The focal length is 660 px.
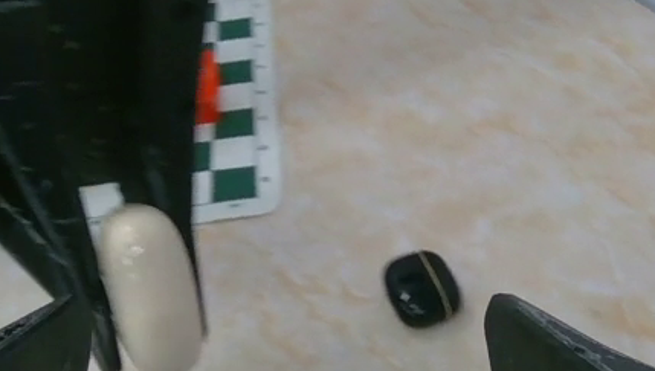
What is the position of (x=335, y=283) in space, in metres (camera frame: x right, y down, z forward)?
(0.005, 0.068, 0.457)

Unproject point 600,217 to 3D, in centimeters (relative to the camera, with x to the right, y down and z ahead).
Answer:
(19.5, 2.3, 47.7)

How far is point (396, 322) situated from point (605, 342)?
0.129 metres

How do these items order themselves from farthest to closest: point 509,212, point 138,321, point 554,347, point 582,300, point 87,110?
point 509,212 > point 582,300 > point 87,110 > point 138,321 > point 554,347

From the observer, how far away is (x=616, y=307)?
425 millimetres

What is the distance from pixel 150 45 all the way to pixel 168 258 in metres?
0.064

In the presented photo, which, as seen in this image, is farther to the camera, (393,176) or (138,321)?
(393,176)

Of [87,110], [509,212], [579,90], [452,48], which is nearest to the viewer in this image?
[87,110]

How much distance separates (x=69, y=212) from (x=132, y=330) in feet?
0.133

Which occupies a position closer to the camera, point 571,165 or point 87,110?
point 87,110

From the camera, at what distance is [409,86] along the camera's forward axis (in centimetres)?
59.8

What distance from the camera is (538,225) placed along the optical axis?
47.7 centimetres

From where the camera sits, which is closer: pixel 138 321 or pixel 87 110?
pixel 138 321

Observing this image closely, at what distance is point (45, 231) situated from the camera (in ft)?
0.667

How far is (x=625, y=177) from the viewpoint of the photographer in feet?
1.642

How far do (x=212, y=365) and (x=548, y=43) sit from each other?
16.71 inches

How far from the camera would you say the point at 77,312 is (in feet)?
0.449

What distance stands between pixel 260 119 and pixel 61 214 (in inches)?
15.52

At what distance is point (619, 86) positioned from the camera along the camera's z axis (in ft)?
1.883

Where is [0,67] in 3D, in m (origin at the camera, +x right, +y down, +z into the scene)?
(-0.088, -0.032, 0.177)

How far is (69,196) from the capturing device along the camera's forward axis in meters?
0.196

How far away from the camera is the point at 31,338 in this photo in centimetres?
11.3

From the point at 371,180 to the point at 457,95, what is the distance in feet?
0.407
